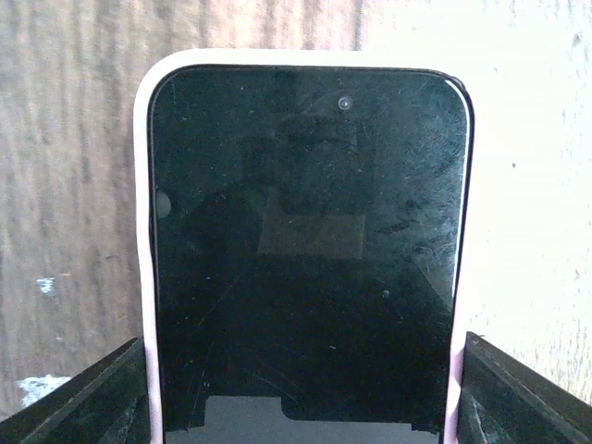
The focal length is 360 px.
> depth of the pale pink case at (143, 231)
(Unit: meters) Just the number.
0.080
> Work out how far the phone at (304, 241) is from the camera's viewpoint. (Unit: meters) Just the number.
0.080
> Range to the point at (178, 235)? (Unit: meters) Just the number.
0.080
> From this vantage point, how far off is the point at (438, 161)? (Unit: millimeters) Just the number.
77
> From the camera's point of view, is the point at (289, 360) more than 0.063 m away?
Yes.
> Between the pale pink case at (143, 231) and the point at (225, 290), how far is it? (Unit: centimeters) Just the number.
2.2
